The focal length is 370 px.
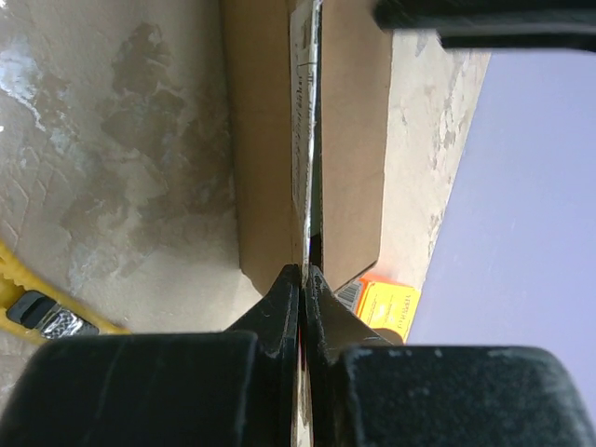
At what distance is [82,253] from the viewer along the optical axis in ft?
0.570

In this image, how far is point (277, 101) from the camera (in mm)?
174

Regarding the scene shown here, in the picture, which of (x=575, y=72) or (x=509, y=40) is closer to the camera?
(x=509, y=40)

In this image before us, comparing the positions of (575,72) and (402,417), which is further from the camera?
(575,72)

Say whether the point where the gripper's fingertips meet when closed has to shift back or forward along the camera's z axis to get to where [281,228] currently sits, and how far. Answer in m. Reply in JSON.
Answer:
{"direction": "forward", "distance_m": 0.049}

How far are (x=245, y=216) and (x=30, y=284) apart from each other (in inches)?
4.57

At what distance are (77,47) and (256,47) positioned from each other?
7.8 cm

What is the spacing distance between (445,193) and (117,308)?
503mm

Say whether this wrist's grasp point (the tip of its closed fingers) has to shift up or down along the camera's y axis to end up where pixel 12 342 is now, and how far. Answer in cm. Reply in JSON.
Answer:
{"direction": "down", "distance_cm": 3.2}

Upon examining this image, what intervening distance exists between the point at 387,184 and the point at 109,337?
392mm

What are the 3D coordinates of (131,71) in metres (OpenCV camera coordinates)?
(-0.082, -0.075, 0.171)

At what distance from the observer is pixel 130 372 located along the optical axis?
3.2 cm

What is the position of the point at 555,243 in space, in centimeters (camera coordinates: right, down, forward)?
(34.4, 2.0, 49.9)

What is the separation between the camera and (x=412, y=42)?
373mm

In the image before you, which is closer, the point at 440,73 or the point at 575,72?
the point at 440,73

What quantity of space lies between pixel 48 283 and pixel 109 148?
0.068 m

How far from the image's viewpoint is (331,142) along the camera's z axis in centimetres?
19.0

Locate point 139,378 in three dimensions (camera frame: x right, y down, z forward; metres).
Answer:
(-0.015, 0.013, 0.032)

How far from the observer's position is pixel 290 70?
0.160 metres

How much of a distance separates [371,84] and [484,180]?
435mm

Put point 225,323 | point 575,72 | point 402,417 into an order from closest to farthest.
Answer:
point 402,417 → point 225,323 → point 575,72

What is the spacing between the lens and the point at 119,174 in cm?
17.8

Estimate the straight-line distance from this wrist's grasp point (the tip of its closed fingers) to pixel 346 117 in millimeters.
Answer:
93

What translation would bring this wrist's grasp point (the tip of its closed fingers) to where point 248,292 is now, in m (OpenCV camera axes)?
(-0.041, 0.029, 0.122)

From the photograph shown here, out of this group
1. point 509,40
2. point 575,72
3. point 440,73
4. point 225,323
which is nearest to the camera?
point 509,40

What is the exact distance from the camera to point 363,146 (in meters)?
0.214

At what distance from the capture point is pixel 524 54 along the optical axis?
0.559 meters
